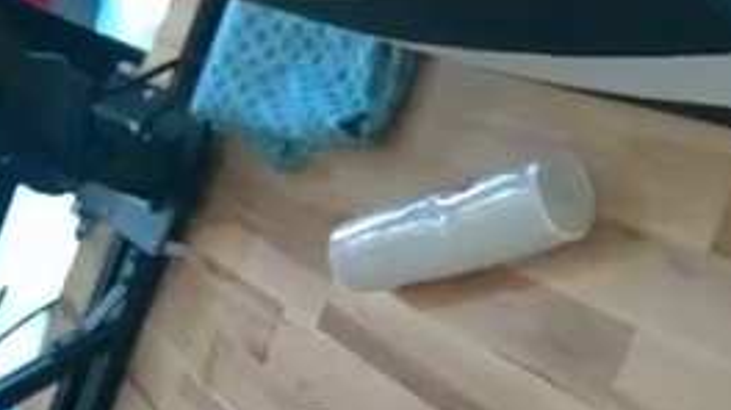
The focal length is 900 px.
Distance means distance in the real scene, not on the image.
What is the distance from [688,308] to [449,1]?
0.205 metres

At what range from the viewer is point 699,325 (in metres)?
0.387

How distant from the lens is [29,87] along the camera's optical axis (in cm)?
65.5

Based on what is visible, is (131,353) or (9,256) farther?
(9,256)

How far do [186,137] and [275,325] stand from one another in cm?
20.5

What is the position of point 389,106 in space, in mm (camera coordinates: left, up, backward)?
(-17, 61, -591)

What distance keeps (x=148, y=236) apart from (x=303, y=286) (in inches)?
7.84

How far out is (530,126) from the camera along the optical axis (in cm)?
50.3

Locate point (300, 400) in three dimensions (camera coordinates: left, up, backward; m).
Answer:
(0.041, -0.129, -0.595)

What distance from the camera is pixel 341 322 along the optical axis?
23.00 inches

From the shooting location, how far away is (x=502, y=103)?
526 millimetres

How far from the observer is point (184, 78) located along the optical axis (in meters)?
0.803

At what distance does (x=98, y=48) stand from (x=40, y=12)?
0.097 metres

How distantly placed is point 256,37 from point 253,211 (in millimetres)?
127

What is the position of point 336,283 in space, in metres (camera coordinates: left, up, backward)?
(0.017, -0.053, -0.600)

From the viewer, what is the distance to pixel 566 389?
0.433m

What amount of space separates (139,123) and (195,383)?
0.214 m

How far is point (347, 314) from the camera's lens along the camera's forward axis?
1.909ft

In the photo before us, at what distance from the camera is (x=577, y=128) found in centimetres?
47.7
